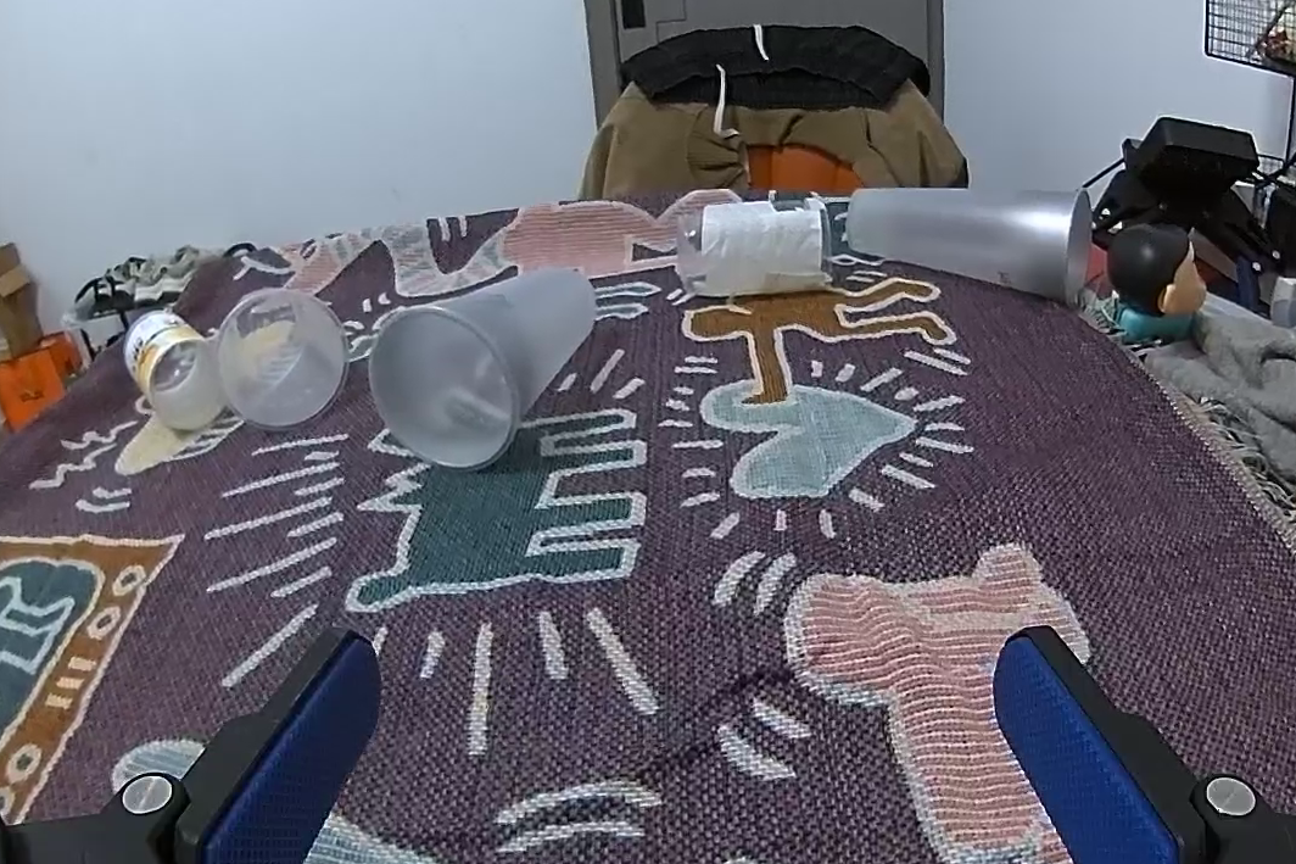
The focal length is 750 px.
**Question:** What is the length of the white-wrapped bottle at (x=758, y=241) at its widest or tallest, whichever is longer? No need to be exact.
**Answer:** About 102 mm.

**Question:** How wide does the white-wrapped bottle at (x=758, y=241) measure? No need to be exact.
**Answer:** About 65 mm across.

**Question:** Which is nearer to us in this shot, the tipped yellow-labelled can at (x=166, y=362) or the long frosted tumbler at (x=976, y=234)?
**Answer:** Looks like the tipped yellow-labelled can.

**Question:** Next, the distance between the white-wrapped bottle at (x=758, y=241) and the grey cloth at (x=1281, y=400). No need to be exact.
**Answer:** Around 344 mm, point to point.

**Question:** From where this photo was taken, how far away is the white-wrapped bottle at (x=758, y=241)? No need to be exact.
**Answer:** 493 mm, roughly.

